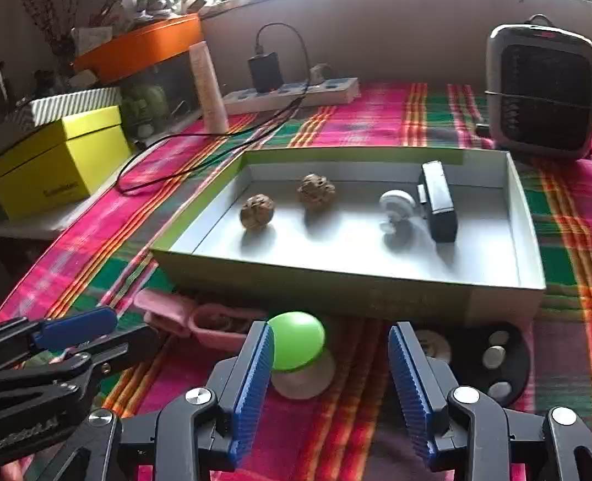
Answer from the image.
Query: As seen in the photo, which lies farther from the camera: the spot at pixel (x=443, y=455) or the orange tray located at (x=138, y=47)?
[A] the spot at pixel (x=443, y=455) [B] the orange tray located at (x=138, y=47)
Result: B
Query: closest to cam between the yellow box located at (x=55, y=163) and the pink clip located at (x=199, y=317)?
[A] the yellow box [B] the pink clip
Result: B
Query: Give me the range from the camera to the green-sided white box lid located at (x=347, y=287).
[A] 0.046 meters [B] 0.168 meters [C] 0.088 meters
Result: B
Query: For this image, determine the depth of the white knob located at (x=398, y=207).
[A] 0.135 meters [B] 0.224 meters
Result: B
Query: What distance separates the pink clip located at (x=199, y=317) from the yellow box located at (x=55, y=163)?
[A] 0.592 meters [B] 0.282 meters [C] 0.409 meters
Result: C
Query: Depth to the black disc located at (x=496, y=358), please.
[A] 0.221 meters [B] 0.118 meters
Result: B
